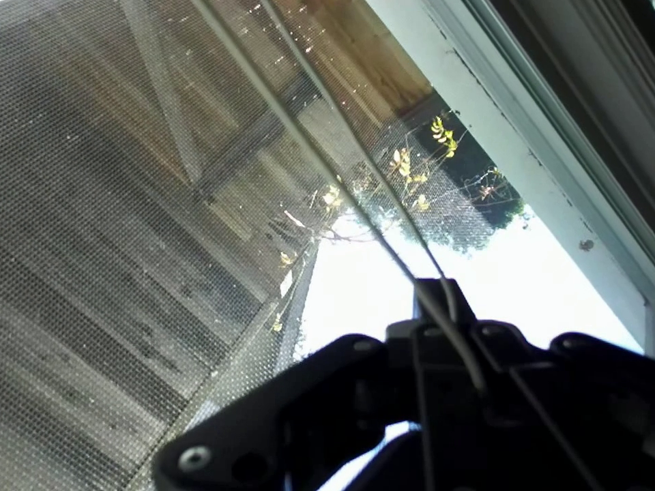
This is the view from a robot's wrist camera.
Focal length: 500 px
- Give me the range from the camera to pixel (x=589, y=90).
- about 0.430 metres
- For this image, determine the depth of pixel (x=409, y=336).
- about 0.131 metres
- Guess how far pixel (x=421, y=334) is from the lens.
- about 0.126 metres
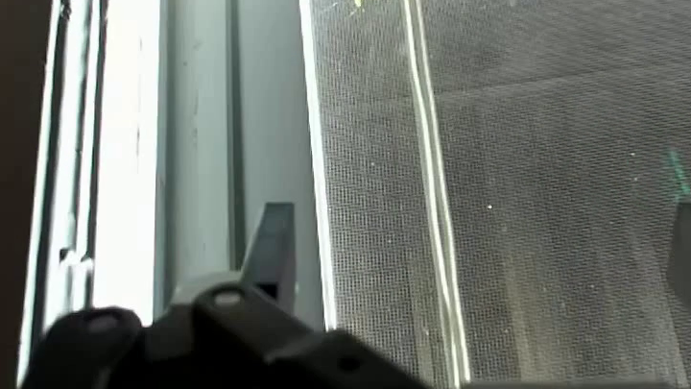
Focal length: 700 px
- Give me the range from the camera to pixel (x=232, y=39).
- about 0.310 metres
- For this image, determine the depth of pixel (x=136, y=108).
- about 0.271 metres
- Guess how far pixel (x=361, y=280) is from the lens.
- about 0.298 metres
